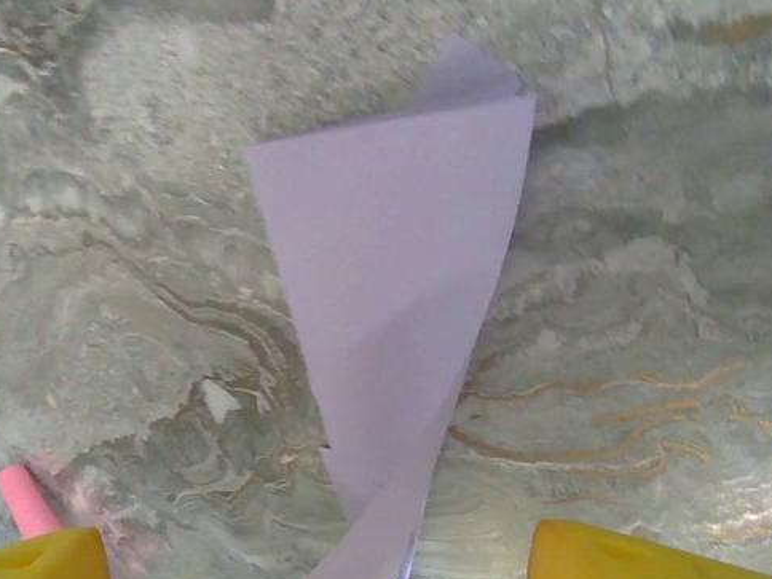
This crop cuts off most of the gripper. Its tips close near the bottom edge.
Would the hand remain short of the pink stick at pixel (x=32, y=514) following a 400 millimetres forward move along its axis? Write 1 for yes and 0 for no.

0

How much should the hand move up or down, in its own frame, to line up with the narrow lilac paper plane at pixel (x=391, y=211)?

Up by 3.1 centimetres.

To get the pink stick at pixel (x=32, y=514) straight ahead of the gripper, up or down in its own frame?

Down.

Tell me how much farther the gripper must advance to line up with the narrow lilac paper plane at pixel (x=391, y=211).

~8.1 centimetres.

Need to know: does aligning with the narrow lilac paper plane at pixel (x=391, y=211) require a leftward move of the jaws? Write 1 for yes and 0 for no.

0

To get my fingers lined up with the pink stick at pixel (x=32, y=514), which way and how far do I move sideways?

Left by 19.9 centimetres.

